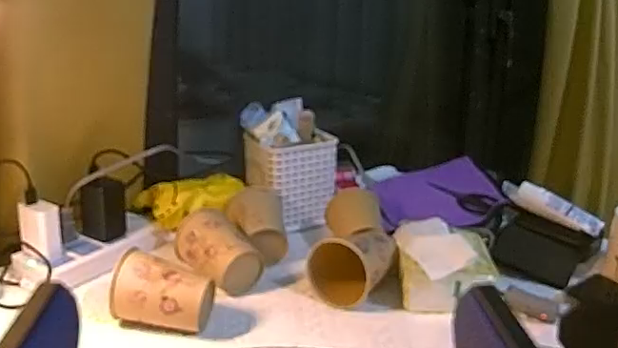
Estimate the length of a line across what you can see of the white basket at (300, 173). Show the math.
Real span ≈ 11.4 cm
Edges: (247, 182), (335, 181)
Apparent span = √((335 − 247)² + (182 − 181)²) = 88 px
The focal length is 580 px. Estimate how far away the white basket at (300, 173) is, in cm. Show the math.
Distance = focal length × real span / apparent span = 580 × 11.4 / 88 = 75.1 cm
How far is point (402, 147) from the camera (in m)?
1.295
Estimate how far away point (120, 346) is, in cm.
48.7
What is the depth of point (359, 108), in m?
1.147
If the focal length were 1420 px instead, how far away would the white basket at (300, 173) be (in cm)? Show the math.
Distance = focal length × real span / apparent span = 1420 × 11.4 / 88 = 184.0 cm
